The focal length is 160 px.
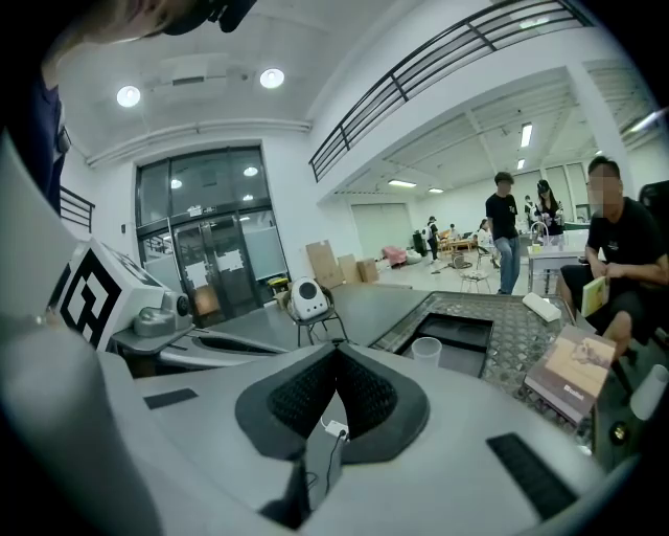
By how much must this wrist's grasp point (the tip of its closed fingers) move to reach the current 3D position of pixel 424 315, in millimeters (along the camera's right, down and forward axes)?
(375, 146, 478)

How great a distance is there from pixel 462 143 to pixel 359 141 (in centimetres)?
221.0

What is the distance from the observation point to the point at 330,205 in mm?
4512

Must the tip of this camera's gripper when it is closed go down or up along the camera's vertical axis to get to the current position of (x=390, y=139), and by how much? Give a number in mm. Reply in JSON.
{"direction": "up", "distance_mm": 2011}

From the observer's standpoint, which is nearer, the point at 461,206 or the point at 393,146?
the point at 393,146

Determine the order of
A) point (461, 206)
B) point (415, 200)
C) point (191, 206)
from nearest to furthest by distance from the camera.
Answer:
1. point (191, 206)
2. point (461, 206)
3. point (415, 200)

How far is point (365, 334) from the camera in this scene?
5.897 feet

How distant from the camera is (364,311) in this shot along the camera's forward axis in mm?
2446

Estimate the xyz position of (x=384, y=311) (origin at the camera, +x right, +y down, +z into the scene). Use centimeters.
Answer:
(73.8, 66.7, 228.5)

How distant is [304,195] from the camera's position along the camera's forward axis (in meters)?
4.10

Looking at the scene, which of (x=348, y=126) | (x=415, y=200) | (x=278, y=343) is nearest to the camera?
(x=278, y=343)

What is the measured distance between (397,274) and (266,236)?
385.8cm

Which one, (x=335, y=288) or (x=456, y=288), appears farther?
(x=335, y=288)

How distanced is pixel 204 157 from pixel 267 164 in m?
1.79

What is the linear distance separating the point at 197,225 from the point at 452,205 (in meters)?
8.14

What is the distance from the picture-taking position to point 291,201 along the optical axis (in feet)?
12.84

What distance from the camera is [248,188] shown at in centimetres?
360.1

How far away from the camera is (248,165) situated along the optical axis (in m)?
3.59

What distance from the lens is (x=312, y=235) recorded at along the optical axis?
418.6 centimetres

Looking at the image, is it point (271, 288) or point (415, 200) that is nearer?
point (271, 288)

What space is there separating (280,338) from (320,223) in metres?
3.22

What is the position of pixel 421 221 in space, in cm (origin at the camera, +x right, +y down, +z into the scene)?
(391.5, -207.3, 650.2)

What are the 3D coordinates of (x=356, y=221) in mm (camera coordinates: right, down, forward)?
(717, -1514, 5086)

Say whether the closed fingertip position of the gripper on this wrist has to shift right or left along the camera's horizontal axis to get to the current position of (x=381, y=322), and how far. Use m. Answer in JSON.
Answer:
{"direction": "right", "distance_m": 0.608}

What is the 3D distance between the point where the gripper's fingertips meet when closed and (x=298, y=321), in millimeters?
1451

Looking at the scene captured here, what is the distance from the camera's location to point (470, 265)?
3321 mm

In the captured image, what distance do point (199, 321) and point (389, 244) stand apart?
636.5 centimetres
